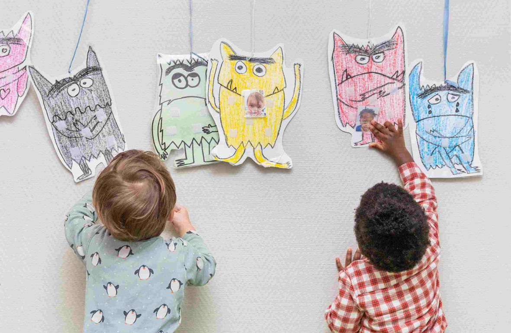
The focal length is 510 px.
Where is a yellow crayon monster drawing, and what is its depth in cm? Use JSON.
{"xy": [234, 104], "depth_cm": 106.9}
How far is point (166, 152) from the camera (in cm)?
107.2
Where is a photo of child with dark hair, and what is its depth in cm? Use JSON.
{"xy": [364, 125], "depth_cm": 109.3}
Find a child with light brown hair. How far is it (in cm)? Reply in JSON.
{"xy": [135, 247], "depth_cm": 92.1}
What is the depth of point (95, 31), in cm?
108.7
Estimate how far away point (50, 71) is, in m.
1.083
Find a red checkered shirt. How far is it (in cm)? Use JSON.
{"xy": [393, 289], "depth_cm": 96.7}
